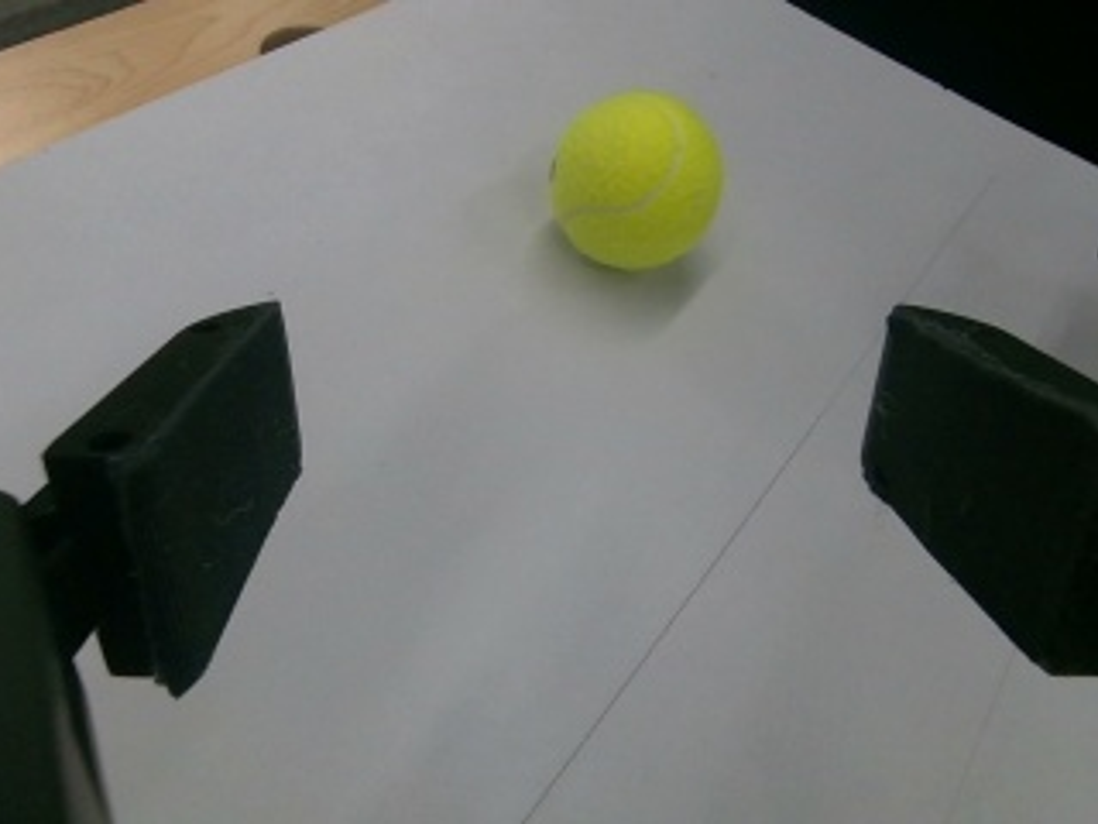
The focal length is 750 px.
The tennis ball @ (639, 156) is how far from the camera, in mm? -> 260 millimeters
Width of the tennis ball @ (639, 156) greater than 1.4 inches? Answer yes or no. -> yes
